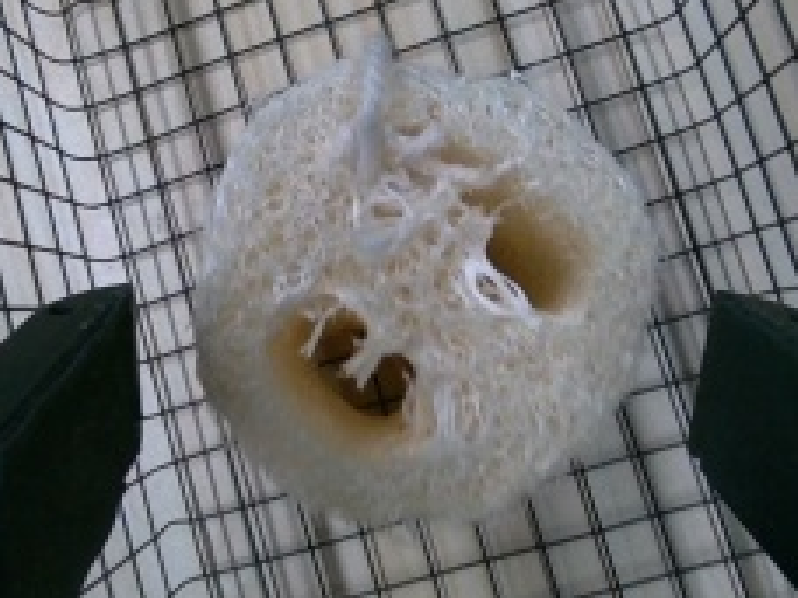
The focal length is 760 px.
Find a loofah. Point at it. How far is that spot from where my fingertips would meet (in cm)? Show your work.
Where the fingertips would meet: at (402, 316), depth: about 11.2 cm
Loofah: at (421, 299), depth: about 9.8 cm
Forward = object depth - fingertip depth = 9.8 - 11.2 = -1.4 cm
Right of the fingertips: about 0.1 cm
Down from the fingertips: about -0.3 cm
Straight-line distance = sqrt(forward^2 + right^2 + down^2) = sqrt((-1.4)^2 + 0.1^2 + (-0.3)^2) = 1.4 cm
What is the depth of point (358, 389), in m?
0.10
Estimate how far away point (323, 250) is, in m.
0.10
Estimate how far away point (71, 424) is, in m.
0.08
